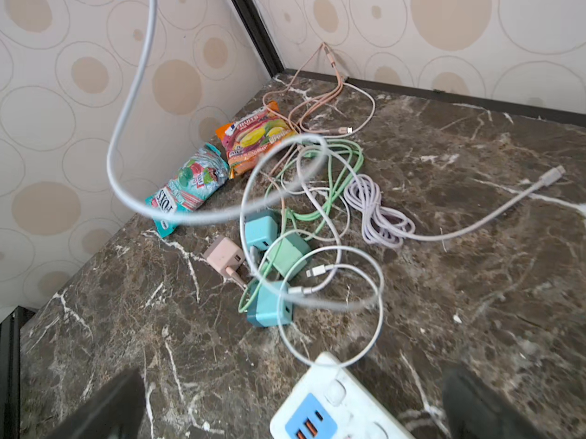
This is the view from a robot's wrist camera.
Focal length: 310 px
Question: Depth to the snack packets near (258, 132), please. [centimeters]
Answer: 53.8 cm

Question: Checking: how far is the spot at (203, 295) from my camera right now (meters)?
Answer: 0.429 m

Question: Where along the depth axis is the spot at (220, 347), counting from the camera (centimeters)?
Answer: 37.1 cm

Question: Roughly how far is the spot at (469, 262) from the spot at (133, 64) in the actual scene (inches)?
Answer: 25.3 in

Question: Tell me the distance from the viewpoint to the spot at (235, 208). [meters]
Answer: 0.501 m

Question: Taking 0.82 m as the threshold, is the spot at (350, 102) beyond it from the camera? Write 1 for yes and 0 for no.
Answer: 0

